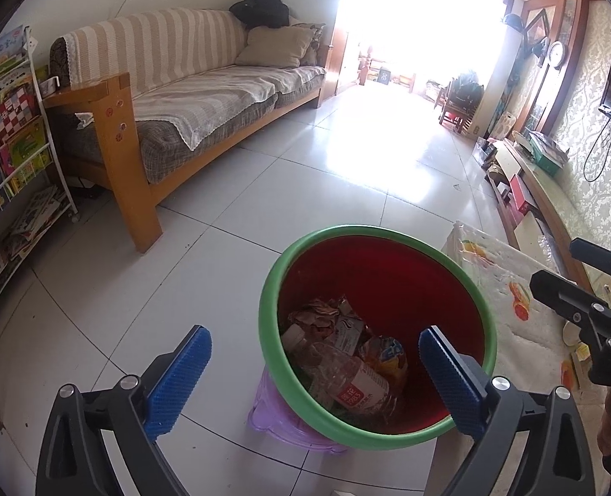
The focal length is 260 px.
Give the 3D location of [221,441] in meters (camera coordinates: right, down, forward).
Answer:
(-0.202, 0.448, 0.454)

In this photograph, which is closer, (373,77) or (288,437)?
(288,437)

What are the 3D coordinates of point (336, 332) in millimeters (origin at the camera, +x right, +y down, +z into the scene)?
(40, 111, 329)

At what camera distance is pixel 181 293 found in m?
0.705

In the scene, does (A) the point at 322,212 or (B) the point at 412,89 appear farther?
(B) the point at 412,89

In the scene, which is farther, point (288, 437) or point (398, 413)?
point (288, 437)

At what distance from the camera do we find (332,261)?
1.014 ft

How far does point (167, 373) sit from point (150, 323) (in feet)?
2.297

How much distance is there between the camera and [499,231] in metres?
1.213

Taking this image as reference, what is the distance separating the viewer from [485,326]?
0.711ft

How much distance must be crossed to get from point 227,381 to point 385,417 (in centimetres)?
45.3

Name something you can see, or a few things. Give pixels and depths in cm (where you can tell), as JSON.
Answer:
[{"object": "clear plastic bottle", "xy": [349, 384]}, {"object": "fruit-print cloth", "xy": [505, 277], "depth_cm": 32.2}, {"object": "orange snack bag", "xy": [385, 357], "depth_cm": 28.7}, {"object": "purple stool", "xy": [274, 420], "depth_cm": 38.5}]

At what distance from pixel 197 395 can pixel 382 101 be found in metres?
3.222

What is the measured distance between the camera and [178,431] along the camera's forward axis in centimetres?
44.7

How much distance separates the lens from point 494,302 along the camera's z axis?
0.934 feet

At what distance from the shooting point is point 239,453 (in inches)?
17.44

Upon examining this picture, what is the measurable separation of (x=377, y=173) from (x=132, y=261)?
1245mm

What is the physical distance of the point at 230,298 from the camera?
2.370ft
